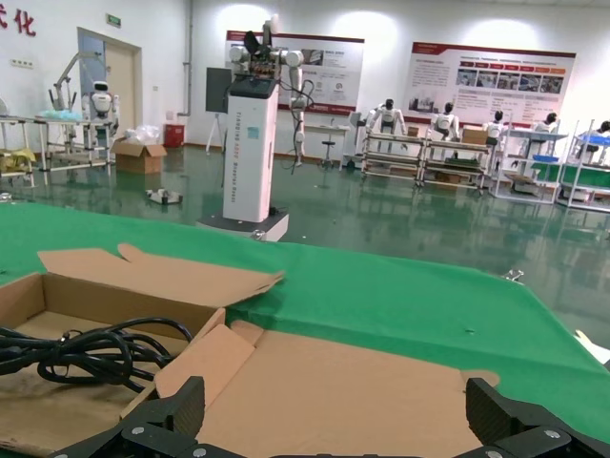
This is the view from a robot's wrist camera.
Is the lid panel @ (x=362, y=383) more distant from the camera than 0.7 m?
nope
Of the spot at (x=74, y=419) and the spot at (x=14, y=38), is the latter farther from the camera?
yep
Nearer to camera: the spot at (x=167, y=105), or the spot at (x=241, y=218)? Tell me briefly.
Looks like the spot at (x=241, y=218).
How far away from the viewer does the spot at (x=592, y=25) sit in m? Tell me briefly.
The depth is 5.61 m.
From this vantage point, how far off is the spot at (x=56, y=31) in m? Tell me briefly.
Depth: 4.84 m.
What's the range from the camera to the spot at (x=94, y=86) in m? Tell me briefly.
Maybe 5.12 m.
